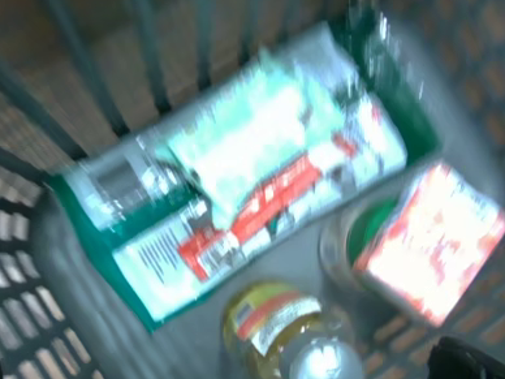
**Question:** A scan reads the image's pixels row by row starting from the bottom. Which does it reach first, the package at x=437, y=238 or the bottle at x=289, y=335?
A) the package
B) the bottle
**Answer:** B

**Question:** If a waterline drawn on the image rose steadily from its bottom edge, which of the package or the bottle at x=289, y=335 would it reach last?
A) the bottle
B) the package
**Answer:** B

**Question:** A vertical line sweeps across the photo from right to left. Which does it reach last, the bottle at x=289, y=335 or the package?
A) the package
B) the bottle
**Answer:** B

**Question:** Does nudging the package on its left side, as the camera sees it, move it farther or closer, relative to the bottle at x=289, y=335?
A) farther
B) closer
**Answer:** A

